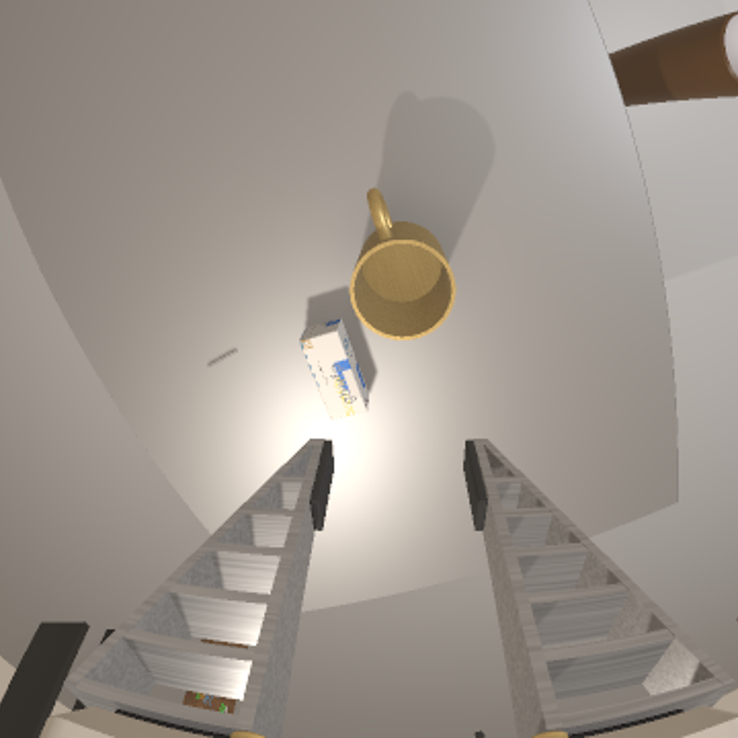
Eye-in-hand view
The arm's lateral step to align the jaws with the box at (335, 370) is 59 millimetres to the left.
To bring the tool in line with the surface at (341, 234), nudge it left.
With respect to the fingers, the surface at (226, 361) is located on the left.
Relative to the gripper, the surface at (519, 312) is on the right.
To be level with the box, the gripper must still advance 274 millimetres.
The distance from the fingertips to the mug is 302 millimetres.
